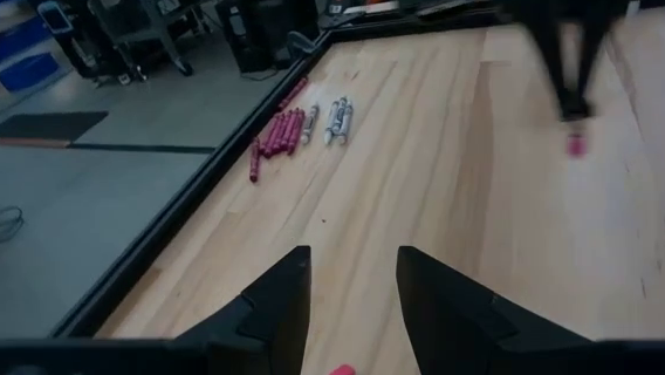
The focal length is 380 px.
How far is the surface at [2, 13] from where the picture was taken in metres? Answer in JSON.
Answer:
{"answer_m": 4.018}
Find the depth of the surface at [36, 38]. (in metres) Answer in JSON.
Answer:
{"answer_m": 4.387}
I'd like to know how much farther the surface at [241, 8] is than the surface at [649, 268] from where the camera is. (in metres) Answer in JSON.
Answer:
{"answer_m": 2.507}
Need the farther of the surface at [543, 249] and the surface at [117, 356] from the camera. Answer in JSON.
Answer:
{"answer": "surface at [543, 249]"}
